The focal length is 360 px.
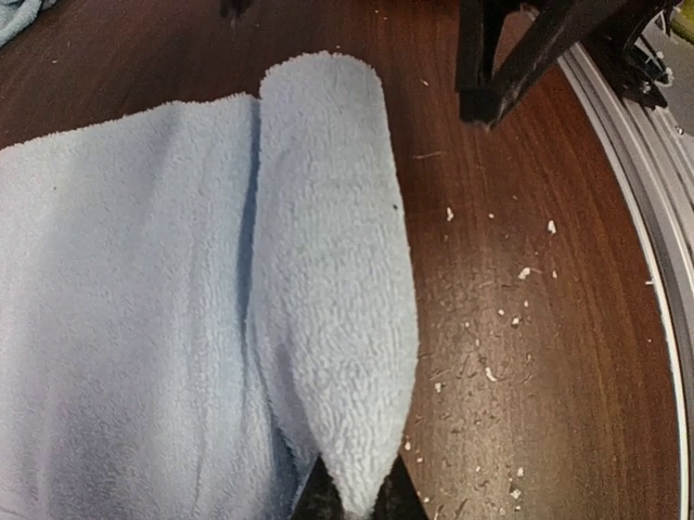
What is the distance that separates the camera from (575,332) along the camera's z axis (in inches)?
5.39

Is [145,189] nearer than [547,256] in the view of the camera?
Yes

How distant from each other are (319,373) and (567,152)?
0.189 metres

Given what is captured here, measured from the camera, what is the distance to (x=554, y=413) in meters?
0.122

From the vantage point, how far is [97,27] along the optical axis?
0.194 m

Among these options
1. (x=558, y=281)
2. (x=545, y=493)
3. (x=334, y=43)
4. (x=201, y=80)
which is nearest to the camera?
(x=545, y=493)

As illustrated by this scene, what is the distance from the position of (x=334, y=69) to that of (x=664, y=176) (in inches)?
9.36

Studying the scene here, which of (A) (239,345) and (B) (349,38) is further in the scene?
(B) (349,38)

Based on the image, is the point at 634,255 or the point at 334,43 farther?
the point at 334,43

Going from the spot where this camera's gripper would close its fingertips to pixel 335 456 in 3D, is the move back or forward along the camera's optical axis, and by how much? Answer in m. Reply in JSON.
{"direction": "back", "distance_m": 0.020}

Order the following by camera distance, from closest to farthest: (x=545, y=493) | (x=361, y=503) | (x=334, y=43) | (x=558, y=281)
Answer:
(x=361, y=503)
(x=545, y=493)
(x=558, y=281)
(x=334, y=43)

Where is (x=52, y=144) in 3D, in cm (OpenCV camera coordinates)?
(-14.5, -6.0, 12.5)

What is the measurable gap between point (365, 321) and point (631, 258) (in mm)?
163

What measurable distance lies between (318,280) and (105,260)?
0.090m

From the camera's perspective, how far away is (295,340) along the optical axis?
8.7cm

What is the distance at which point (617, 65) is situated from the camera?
226mm

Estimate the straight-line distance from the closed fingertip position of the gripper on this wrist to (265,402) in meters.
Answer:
0.034

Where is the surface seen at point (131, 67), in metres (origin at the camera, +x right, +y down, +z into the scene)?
(-0.140, -0.126, 0.173)

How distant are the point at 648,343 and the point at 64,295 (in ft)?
0.857

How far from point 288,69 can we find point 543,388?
0.517ft

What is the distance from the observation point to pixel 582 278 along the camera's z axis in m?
0.148

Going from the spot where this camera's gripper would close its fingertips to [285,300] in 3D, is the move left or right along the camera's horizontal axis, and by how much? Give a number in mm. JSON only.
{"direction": "left", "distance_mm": 19}

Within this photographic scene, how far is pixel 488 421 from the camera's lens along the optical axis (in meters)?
0.119

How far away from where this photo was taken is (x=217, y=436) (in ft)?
0.325

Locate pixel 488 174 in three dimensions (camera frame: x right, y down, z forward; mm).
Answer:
(63, -46, 164)

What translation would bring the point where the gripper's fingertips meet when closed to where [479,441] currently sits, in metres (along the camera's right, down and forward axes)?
(0.043, 0.008, 0.023)

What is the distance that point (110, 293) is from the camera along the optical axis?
0.370 ft
